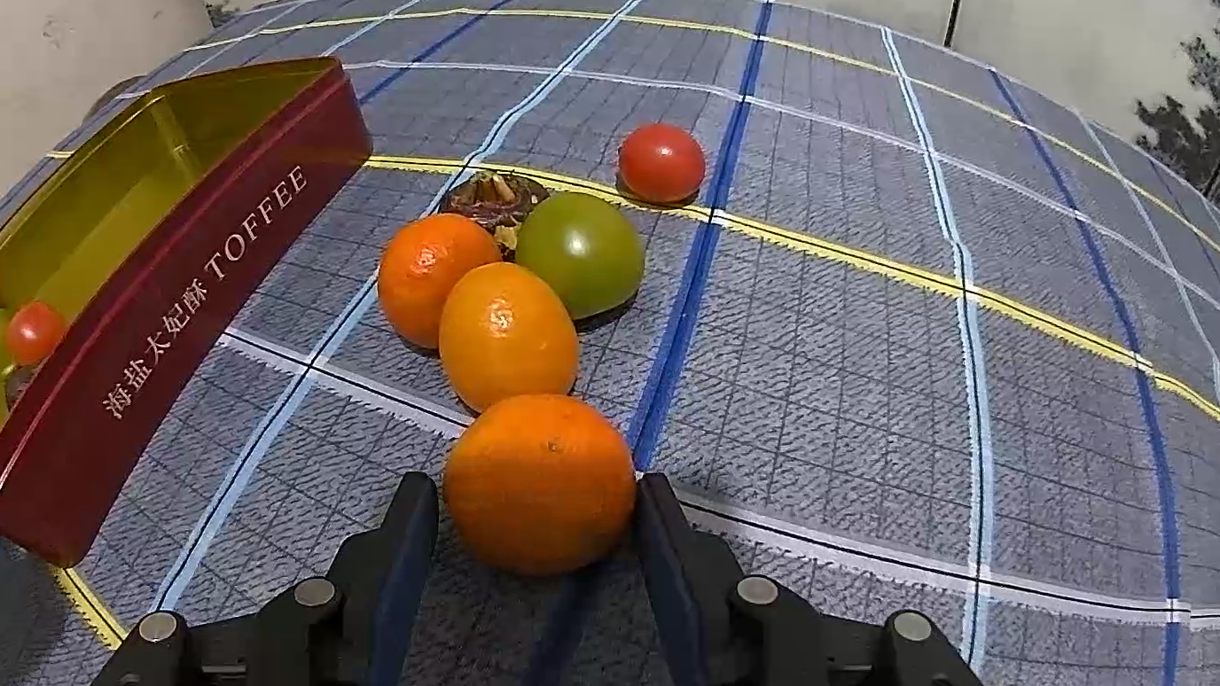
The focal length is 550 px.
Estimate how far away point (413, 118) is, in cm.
26.1
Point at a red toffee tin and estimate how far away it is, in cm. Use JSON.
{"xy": [183, 295], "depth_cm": 15.8}
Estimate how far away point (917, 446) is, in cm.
12.4
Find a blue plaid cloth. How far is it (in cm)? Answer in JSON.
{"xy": [892, 366], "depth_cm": 14.1}
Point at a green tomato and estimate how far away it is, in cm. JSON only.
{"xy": [582, 251], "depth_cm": 14.3}
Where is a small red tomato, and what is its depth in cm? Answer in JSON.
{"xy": [661, 162], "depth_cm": 17.9}
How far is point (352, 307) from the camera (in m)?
0.18
